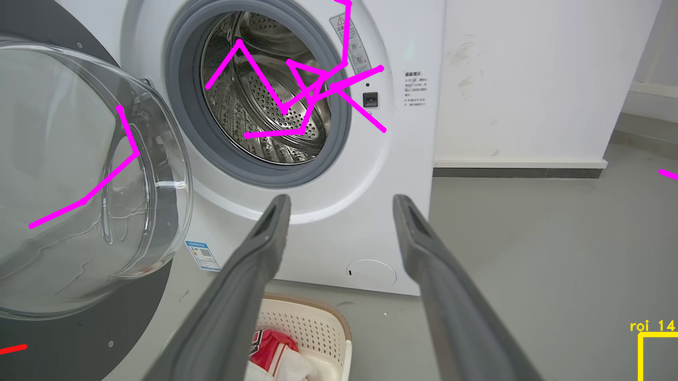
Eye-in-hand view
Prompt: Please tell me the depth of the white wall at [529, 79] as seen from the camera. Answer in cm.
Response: roughly 81 centimeters

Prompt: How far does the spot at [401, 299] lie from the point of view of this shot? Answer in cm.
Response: roughly 64 centimeters

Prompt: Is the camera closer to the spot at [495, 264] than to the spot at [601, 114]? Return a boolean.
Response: true

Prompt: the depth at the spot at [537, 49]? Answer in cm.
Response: roughly 77 centimeters

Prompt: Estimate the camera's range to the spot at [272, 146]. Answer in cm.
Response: roughly 78 centimeters

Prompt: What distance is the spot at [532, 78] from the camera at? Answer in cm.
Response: roughly 81 centimeters

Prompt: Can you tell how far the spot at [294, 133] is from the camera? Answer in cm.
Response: roughly 85 centimeters

